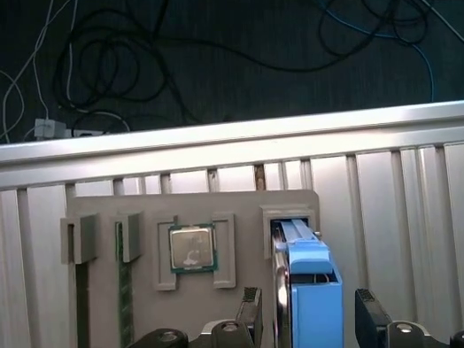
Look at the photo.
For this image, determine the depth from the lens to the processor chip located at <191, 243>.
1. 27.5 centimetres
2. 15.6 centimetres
1

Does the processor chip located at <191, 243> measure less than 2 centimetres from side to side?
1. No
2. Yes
1

